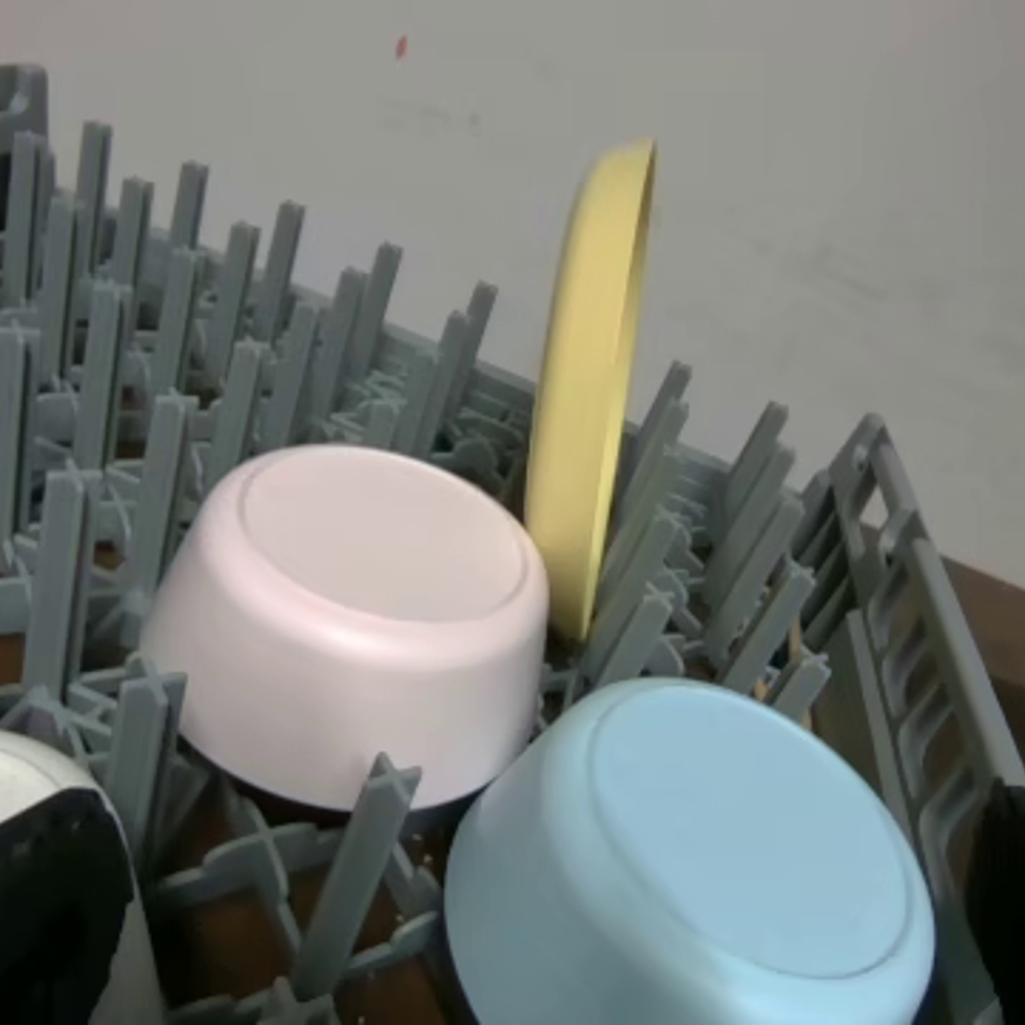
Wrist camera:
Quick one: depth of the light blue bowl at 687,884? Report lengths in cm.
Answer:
About 19.0 centimetres.
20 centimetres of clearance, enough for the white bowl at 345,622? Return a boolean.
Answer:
true
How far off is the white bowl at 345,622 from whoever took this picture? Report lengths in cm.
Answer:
It's 22.3 centimetres away.
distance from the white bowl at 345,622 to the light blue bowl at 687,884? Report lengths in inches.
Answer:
I'd say 3.8 inches.
